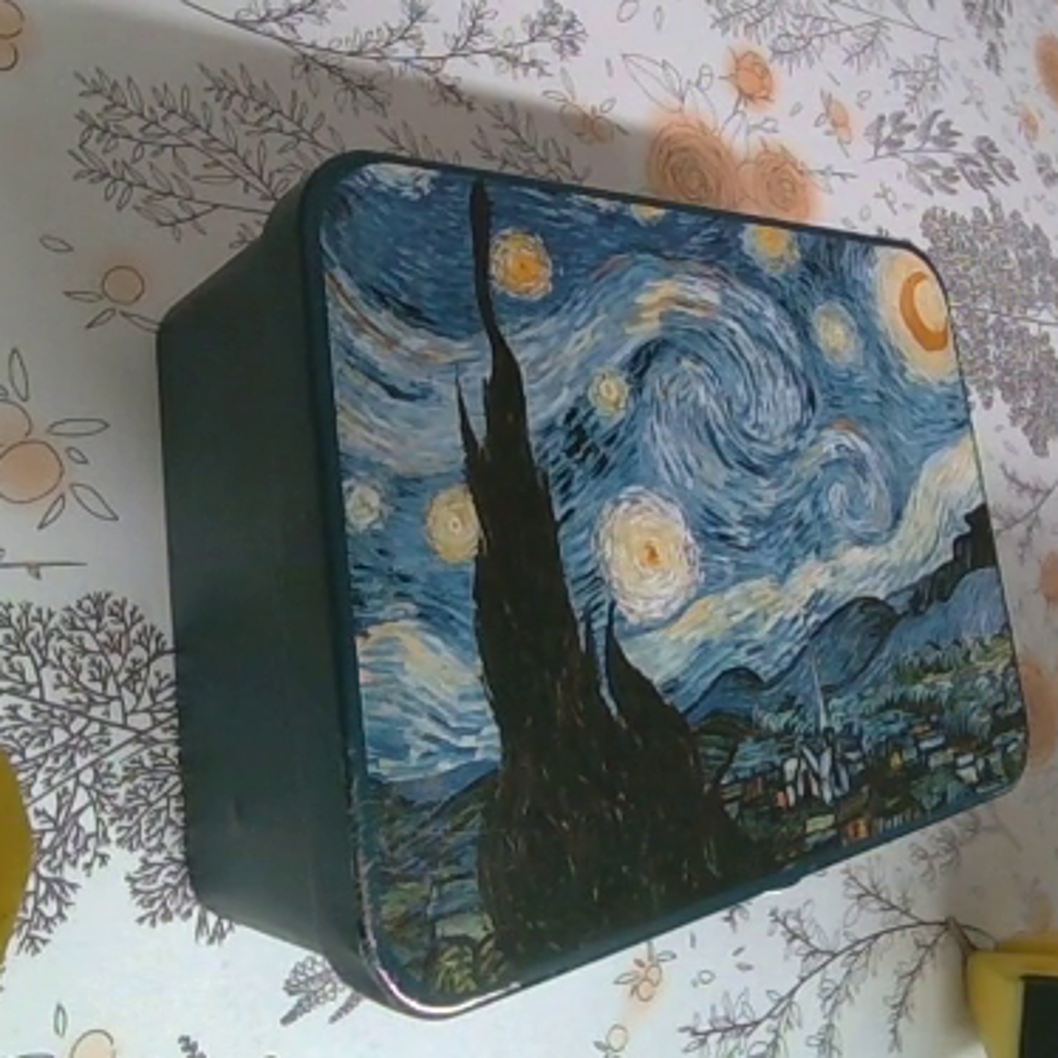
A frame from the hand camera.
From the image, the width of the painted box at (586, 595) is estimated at 0.126 m.
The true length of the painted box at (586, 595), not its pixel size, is 0.181 m.
